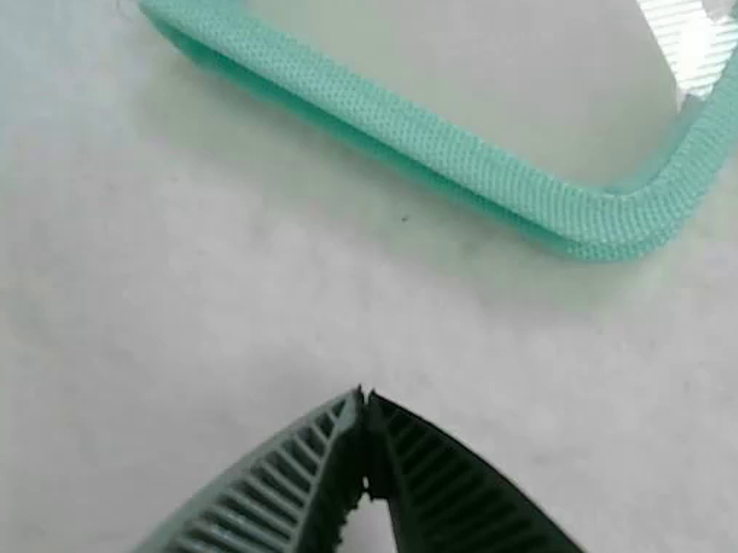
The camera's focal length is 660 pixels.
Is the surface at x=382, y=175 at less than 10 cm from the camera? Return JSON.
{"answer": false}
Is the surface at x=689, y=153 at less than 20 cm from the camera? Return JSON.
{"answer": true}
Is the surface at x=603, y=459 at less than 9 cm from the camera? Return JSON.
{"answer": false}
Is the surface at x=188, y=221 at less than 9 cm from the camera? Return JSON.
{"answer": false}
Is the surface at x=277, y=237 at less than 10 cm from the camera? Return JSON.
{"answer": false}
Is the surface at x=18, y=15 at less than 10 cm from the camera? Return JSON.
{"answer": false}
